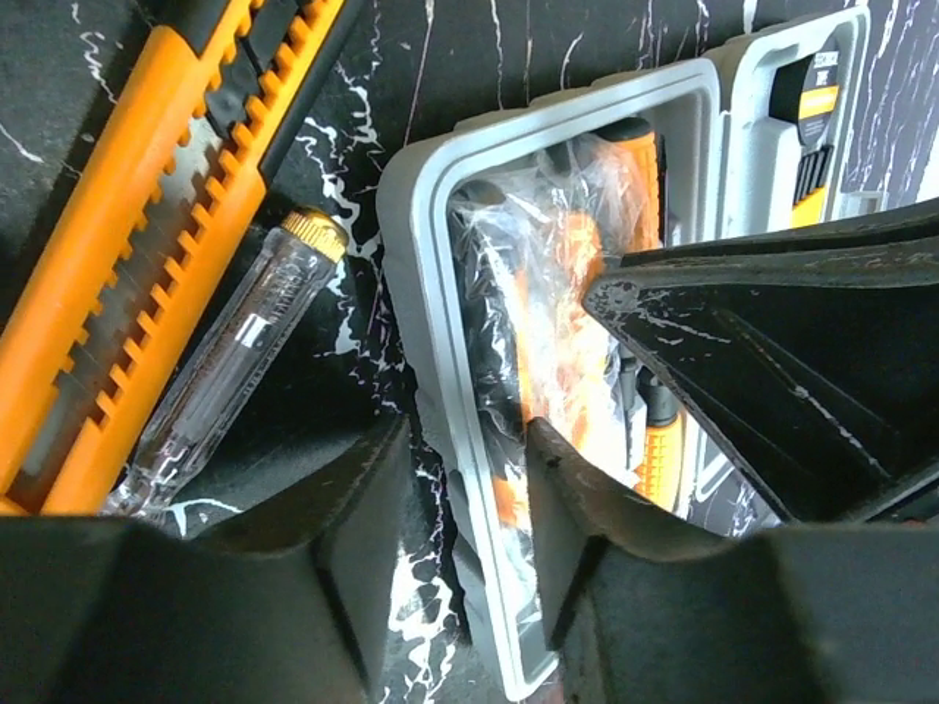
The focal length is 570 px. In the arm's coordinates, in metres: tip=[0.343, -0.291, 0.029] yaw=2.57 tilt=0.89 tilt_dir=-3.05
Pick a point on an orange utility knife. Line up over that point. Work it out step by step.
Orange utility knife: at (229, 72)
Where the gripper would land: (464, 431)
Error right in the picture ≈ -0.049 m
Error up in the picture ≈ 0.080 m
Picture right, in the arm's axes = (cos(yaw), sin(yaw)) = (cos(2.57), sin(2.57)) = (-0.841, 0.541)
Picture up, in the arm's axes = (-sin(yaw), cos(yaw)) = (-0.541, -0.841)
Move = error right × picture right + error up × picture up = -0.049 × (-0.841, 0.541) + 0.080 × (-0.541, -0.841) = (-0.002, -0.094) m
New position = tip + move = (0.343, -0.291) + (-0.002, -0.094) = (0.341, -0.385) m
Distance to move = √((-0.002)² + (-0.094)²) = 0.094 m
Lined up already (within 0.02 m)? 0.094 ≥ 0.02, so no
